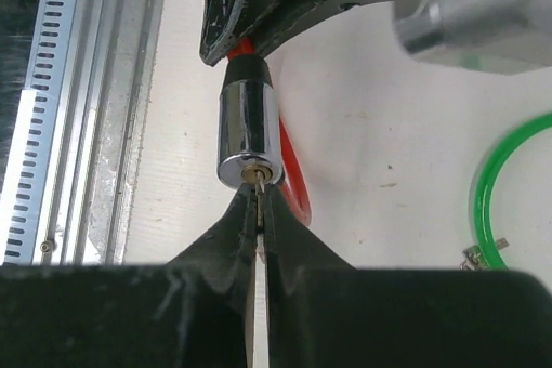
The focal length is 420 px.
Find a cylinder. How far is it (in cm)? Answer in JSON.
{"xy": [248, 127], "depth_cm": 15.7}
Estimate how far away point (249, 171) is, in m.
0.15
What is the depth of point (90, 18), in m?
0.41
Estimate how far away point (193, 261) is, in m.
0.08
